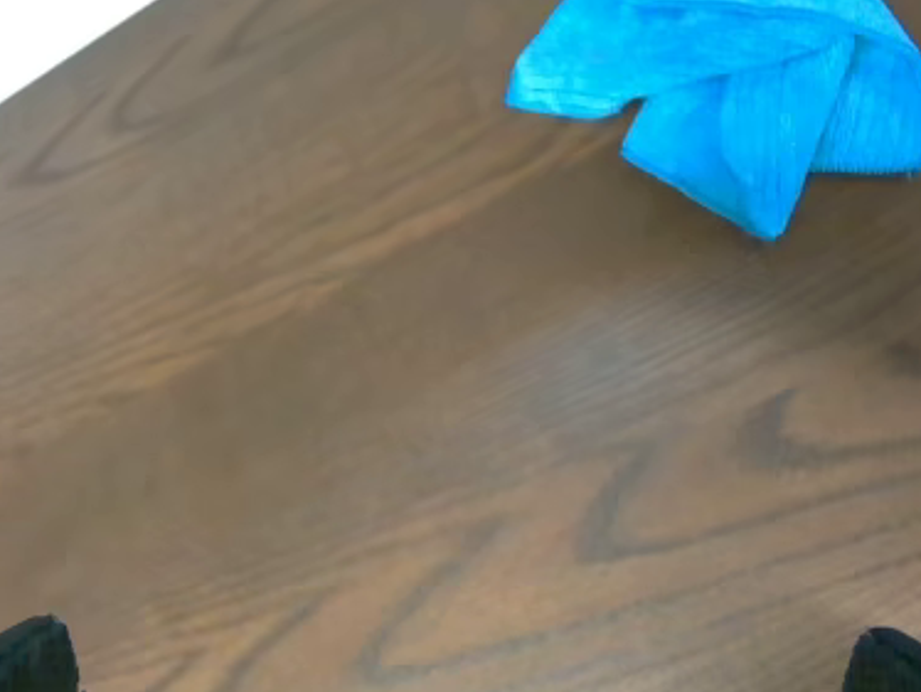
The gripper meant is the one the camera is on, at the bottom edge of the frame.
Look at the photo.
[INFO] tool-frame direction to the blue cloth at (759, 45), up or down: Up.
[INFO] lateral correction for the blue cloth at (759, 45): Right: 6.3 inches.
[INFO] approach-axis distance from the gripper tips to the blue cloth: 15.3 inches.
